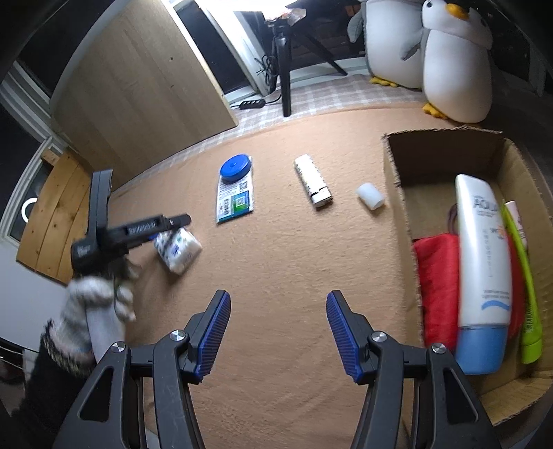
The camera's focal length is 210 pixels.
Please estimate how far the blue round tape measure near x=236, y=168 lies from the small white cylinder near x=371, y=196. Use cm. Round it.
approx 19 centimeters

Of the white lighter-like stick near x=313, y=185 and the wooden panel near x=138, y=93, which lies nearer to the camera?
Closer: the white lighter-like stick

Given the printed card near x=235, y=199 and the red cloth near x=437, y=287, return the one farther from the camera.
I'd go with the printed card.

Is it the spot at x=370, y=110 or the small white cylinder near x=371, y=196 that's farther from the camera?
Probably the spot at x=370, y=110.

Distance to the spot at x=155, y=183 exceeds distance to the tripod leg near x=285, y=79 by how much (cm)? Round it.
Approximately 14 centimeters.

